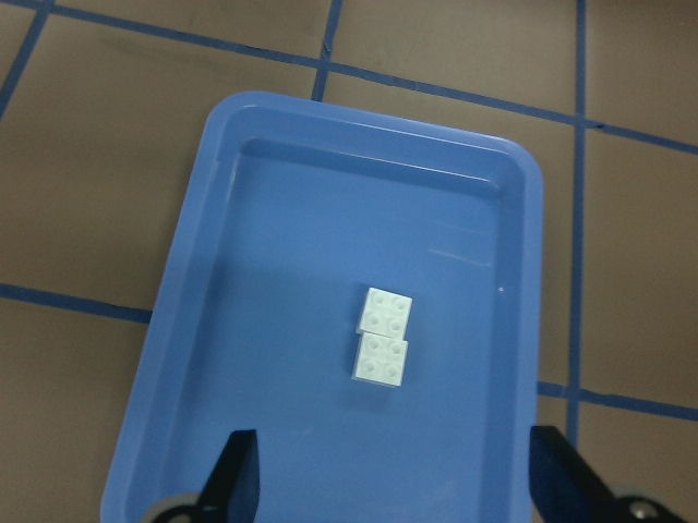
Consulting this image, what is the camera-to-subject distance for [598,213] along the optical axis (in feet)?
1.430

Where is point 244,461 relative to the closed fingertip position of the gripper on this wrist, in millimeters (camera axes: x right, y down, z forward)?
(-40, -6, -30)

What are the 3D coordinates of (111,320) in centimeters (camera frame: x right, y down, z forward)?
(-16.7, 4.0, 35.3)

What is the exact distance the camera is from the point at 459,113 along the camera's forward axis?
447mm

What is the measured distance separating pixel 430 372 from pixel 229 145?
0.228 m

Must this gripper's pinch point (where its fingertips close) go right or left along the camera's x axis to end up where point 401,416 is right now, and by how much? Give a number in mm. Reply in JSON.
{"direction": "right", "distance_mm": 23}

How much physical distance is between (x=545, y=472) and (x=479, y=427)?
0.241 meters

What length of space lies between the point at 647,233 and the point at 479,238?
0.154m

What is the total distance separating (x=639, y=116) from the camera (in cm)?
47.5

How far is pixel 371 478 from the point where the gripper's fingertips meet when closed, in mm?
205

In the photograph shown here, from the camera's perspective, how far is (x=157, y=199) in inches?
15.12

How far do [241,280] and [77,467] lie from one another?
0.159m

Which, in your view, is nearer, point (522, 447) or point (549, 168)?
point (522, 447)

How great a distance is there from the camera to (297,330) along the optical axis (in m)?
0.368

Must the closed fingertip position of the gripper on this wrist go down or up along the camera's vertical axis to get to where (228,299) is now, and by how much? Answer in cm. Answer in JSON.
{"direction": "up", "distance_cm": 3.2}

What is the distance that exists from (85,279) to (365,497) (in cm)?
24.7

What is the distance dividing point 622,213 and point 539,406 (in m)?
0.189

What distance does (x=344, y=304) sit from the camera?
379mm

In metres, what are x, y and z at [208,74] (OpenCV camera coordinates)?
(-0.120, -0.159, 0.424)

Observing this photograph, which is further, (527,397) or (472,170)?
(472,170)

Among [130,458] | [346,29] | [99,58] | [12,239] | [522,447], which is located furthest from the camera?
[346,29]

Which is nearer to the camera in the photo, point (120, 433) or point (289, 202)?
point (120, 433)

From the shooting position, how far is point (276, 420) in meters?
0.347

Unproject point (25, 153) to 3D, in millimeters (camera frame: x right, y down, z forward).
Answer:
(-247, -84, 381)

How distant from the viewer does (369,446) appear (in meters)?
0.351

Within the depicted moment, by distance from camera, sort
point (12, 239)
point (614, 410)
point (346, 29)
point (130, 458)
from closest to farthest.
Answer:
point (130, 458), point (12, 239), point (614, 410), point (346, 29)

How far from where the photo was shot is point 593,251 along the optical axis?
42.4 centimetres
